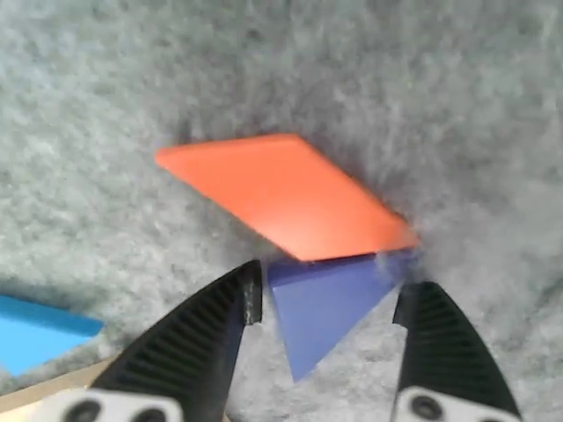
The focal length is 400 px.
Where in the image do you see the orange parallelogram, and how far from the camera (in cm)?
[286, 198], 10.5 cm

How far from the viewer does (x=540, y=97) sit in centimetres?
9.9

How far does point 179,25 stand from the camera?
0.302 ft

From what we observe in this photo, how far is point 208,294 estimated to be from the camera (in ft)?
0.348

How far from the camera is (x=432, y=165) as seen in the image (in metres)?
0.108

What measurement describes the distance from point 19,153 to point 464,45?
11.6cm

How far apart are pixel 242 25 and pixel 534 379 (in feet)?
0.521

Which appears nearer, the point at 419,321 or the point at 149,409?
the point at 149,409

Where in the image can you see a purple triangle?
[321, 309]

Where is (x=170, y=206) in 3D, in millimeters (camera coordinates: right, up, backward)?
(-34, 1, -113)

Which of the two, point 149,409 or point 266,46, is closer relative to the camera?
point 149,409

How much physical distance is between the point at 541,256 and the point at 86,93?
0.448ft

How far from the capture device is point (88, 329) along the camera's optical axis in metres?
0.122

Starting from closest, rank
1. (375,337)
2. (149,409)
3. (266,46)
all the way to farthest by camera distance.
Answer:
(149,409) → (266,46) → (375,337)

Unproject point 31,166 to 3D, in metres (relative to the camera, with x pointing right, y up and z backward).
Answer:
(-0.070, 0.012, -0.107)

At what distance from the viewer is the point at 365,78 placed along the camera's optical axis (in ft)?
0.320

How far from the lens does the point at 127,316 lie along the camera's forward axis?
0.432 ft

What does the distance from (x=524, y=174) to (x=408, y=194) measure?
0.031 meters

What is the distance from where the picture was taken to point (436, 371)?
3.31 inches
